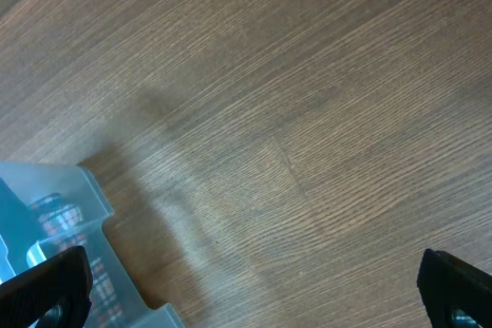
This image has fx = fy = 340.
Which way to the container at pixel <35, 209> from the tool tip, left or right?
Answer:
left
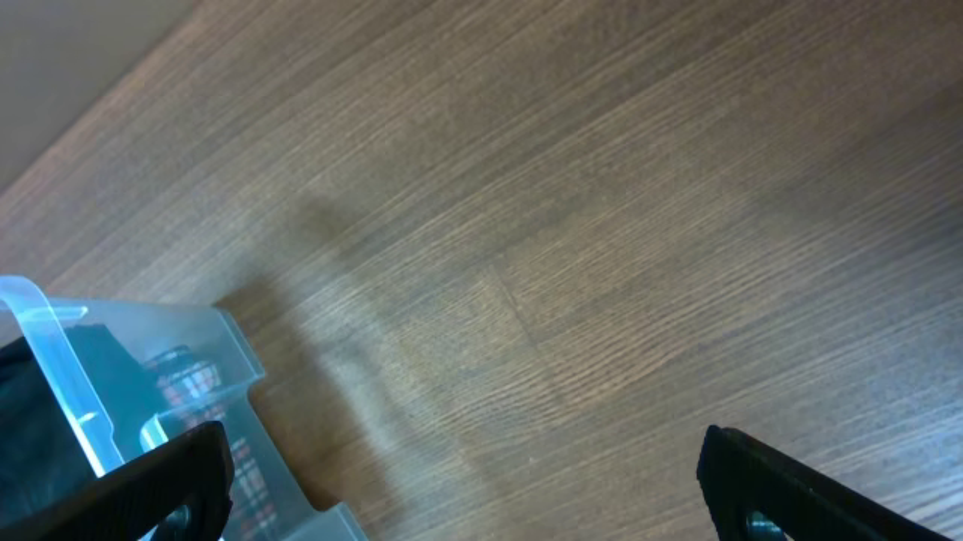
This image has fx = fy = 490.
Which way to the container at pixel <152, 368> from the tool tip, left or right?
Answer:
left
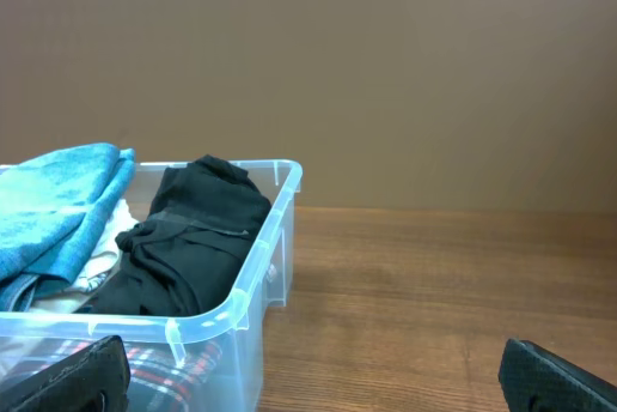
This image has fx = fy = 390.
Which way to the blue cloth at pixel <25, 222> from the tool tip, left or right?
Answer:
left
